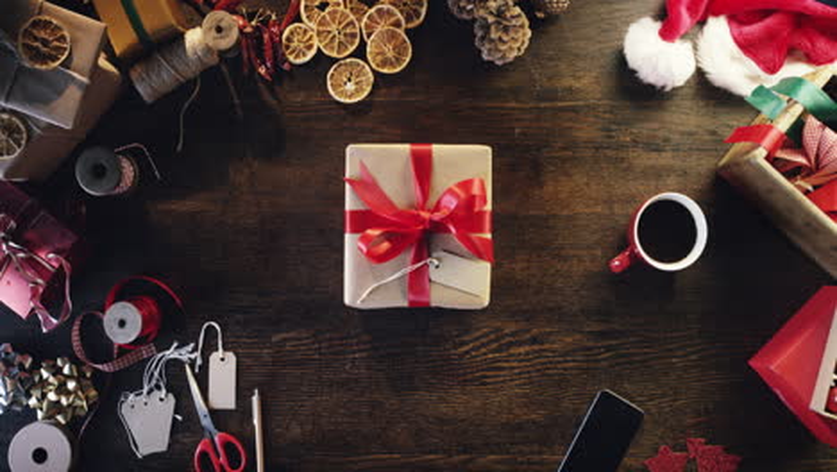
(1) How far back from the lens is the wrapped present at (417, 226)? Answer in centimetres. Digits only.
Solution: 80.4
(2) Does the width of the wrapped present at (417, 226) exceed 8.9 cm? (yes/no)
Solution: yes
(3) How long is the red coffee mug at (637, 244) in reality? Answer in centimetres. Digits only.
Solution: 12.4
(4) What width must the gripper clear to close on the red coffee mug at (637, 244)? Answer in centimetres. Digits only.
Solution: 8.7
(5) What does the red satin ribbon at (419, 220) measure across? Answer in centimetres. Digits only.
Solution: 15.8
